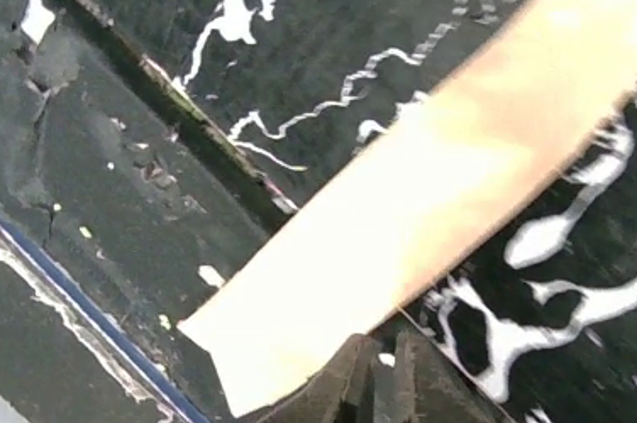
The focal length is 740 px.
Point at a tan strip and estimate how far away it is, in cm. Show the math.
Pixel: (480, 146)
Edge pixels: (461, 67), (564, 166)
Size in the image = sqrt((564 - 461)^2 + (166 - 67)^2) = 143 px
Actual size: about 2.8 cm
Distance from the camera = focal length * actual size / size in the image = 740 * 2.8 / 143 = 14.5 cm
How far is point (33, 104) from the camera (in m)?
0.187
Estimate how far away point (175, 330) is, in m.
0.195
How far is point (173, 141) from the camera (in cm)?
17.5
